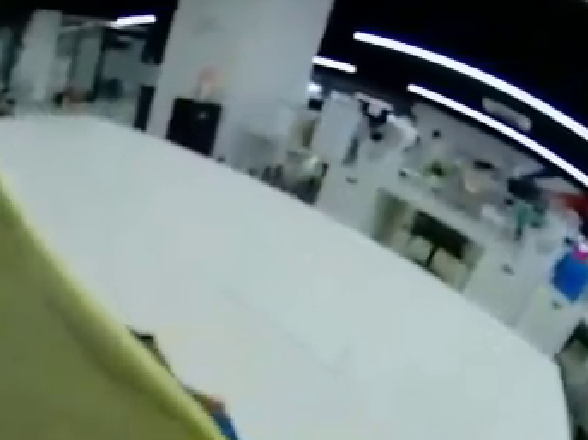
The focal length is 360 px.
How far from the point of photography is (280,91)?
315.2 centimetres

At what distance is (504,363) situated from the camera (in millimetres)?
568

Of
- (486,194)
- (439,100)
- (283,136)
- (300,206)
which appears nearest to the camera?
(300,206)

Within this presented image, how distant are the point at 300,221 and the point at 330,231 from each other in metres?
0.078

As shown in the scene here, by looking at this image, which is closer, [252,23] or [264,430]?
[264,430]

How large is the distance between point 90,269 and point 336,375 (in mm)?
372

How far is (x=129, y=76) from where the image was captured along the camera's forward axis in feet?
14.640

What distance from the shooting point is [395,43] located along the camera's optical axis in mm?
4499

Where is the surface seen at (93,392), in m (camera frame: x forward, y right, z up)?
(0.135, -0.092, -0.080)

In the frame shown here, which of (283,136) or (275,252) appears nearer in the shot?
(275,252)

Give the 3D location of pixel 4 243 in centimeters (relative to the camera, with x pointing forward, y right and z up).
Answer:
(18.9, -19.6, -0.8)

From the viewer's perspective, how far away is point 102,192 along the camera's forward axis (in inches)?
28.52

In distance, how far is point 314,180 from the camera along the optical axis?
2.779 m

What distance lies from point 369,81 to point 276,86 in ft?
9.580

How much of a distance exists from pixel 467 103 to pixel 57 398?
238.39 inches

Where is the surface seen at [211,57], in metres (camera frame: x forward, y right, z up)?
(2.821, -0.628, 1.423)

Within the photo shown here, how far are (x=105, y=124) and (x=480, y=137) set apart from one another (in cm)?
541.0

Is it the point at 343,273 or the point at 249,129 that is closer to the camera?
the point at 343,273

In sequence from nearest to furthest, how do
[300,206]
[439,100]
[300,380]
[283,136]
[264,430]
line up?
[264,430] → [300,380] → [300,206] → [283,136] → [439,100]

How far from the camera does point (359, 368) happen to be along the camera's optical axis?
1.438 ft

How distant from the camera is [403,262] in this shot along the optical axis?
2.894 feet

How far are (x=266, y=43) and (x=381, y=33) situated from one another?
8.267ft

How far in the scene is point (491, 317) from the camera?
762 millimetres
